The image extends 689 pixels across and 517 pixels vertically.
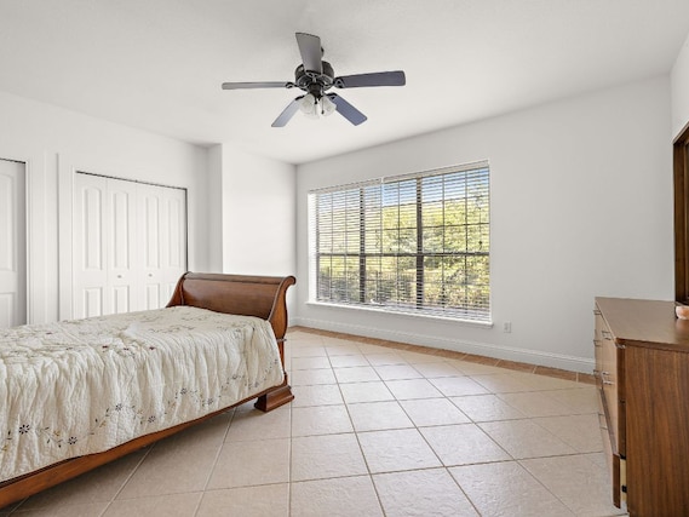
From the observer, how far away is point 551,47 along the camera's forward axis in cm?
255

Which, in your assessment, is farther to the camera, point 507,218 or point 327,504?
point 507,218

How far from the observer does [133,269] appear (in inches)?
162

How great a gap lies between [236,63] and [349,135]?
1.84m

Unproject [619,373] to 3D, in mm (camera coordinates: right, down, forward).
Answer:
(1121, 470, 1488)

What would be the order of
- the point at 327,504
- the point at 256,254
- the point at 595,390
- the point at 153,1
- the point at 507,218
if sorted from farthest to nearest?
the point at 256,254 > the point at 507,218 > the point at 595,390 > the point at 153,1 > the point at 327,504

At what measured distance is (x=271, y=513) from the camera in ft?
5.16

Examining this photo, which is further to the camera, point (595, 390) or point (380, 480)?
point (595, 390)

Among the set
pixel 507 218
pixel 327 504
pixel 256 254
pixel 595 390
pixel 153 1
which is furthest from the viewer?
pixel 256 254

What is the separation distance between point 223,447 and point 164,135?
3699 mm

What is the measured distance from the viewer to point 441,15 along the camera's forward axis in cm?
221

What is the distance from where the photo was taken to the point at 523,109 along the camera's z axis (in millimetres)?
3604

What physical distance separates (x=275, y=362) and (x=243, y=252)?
2.61 m

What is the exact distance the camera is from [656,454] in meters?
1.43

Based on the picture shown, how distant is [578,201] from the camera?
132 inches

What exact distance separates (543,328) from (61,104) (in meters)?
5.15

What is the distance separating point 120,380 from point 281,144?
11.7 feet

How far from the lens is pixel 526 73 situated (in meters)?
2.90

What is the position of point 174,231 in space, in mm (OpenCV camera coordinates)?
(-2164, -340, 4547)

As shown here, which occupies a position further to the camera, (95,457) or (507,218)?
(507,218)

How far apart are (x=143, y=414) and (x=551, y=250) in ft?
11.7

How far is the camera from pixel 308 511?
1.59 meters

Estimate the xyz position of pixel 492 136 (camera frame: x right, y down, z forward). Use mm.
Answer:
(1554, -1291, 3823)
